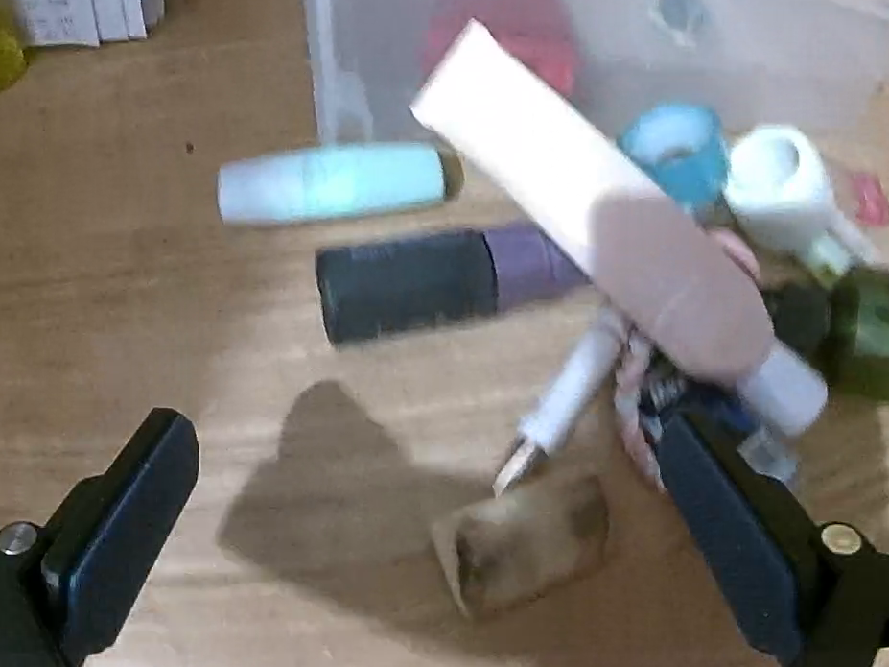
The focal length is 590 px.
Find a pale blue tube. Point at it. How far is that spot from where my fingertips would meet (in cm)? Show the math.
Where the fingertips would meet: pixel (429, 406), depth ≈ 13.1 cm
Pale blue tube: pixel (331, 182), depth ≈ 18.1 cm
Ahead = object depth - fingertip depth = 18.1 - 13.1 = 5.0 cm
Right of the fingertips ≈ -3.1 cm
Down from the fingertips ≈ -5.6 cm
Straight-line distance = sqrt(ahead^2 + right^2 + down^2) = sqrt(5.0^2 + (-3.1)^2 + (-5.6)^2) = 8.1 cm
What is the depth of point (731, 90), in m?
0.207
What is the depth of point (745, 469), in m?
0.083
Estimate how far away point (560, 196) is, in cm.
15.5
